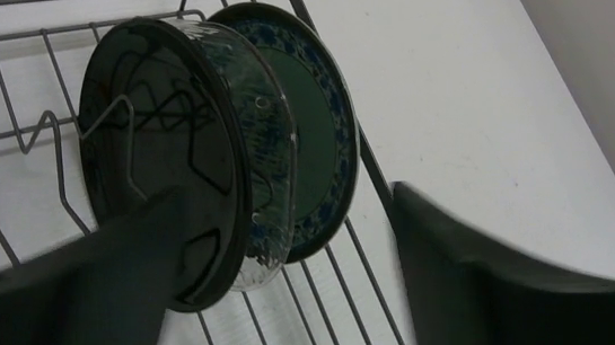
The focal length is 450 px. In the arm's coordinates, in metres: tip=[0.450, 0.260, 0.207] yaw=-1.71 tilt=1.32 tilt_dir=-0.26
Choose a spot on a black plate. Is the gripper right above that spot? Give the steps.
Black plate: at (186, 141)
Going straight down, the gripper lands at: (245, 224)
Error right in the picture ≈ -0.026 m
Error up in the picture ≈ 0.039 m
Picture right, in the arm's axes = (cos(yaw), sin(yaw)) = (cos(-1.71), sin(-1.71)) = (-0.139, -0.990)
Picture up, in the arm's axes = (-sin(yaw), cos(yaw)) = (0.990, -0.139)
Move = error right × picture right + error up × picture up = -0.026 × (-0.139, -0.990) + 0.039 × (0.990, -0.139) = (0.042, 0.020) m
Target = tip + move = (0.450, 0.260) + (0.042, 0.020) = (0.492, 0.280) m
Length of the move = √(0.042² + 0.020²) = 0.047 m
Lined up (within 0.02 m)? 0.047 ≥ 0.02, so no
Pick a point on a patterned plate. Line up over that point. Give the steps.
Patterned plate: at (307, 71)
Going straight down, the gripper lands at: (245, 224)
Error right in the picture ≈ 0.031 m
Error up in the picture ≈ 0.083 m
Picture right, in the arm's axes = (cos(yaw), sin(yaw)) = (cos(-1.71), sin(-1.71)) = (-0.139, -0.990)
Picture up, in the arm's axes = (-sin(yaw), cos(yaw)) = (0.990, -0.139)
Move = error right × picture right + error up × picture up = 0.031 × (-0.139, -0.990) + 0.083 × (0.990, -0.139) = (0.078, -0.042) m
Target = tip + move = (0.450, 0.260) + (0.078, -0.042) = (0.528, 0.218) m
Length of the move = √(0.078² + (-0.042)²) = 0.089 m
Lined up to begin with (within 0.02 m)? 0.089 ≥ 0.02, so no
